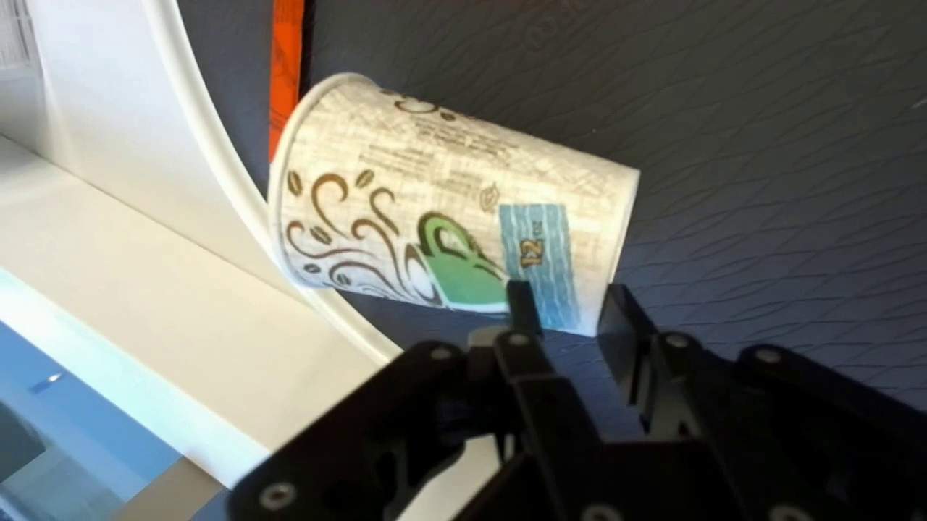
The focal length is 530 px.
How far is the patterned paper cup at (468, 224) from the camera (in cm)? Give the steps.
True span ≈ 10.6 cm
Edges: (274, 162), (614, 271)
Span in pixels = sqrt((614 - 274)^2 + (271 - 162)^2) = 357 px
Distance from the camera = focal length * true span / span in pixels = 530 * 10.6 / 357 = 15.7 cm
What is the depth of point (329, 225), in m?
0.162
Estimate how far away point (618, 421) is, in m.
0.263
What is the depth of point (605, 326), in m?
0.158
